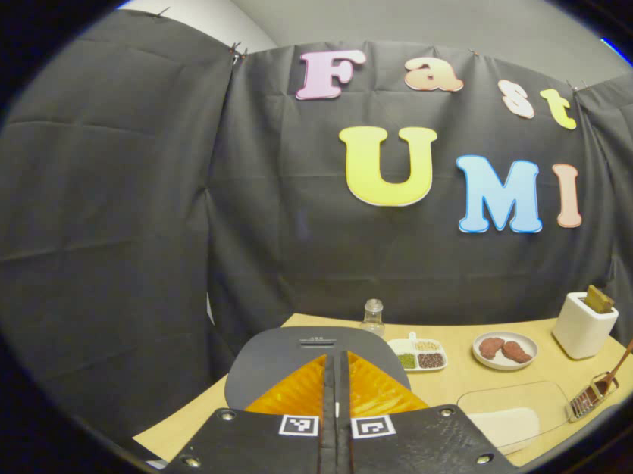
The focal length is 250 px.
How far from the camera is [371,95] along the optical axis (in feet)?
2.587

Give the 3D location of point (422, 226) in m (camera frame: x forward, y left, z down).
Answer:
(0.770, -0.363, -0.042)

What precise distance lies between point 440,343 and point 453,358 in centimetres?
7.4

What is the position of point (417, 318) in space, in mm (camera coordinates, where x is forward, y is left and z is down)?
(790, -366, 347)

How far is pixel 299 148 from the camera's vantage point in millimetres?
853

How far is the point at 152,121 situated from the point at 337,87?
2.463 ft

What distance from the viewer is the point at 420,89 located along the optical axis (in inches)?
29.10

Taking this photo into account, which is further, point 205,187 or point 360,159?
point 205,187

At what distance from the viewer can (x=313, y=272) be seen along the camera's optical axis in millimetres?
863

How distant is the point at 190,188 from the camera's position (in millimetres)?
860

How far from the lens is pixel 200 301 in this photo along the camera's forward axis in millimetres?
887

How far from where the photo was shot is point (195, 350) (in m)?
0.815

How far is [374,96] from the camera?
2.581ft

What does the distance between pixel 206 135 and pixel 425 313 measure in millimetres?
1220

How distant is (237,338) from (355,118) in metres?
1.181

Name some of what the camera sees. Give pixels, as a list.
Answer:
- cooker (314, 355)
